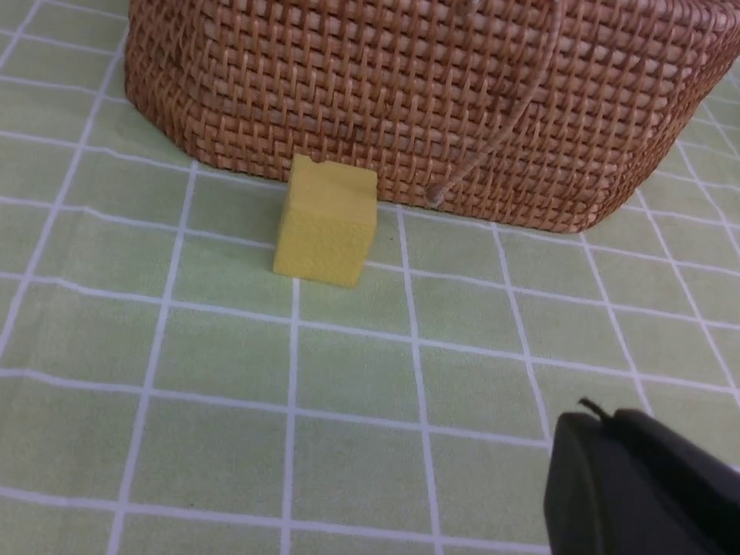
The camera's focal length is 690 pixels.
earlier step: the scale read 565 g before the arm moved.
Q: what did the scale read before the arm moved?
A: 565 g
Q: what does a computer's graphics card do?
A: it does the calculations needed to draw images on the screen.
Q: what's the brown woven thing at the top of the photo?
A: it's a wicker-style basket.
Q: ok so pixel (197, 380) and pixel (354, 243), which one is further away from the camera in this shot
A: pixel (354, 243)
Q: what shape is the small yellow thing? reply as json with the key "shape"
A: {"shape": "block"}
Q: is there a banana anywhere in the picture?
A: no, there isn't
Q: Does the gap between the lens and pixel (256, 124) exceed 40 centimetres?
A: no
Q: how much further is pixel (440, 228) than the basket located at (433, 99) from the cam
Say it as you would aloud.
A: four centimetres
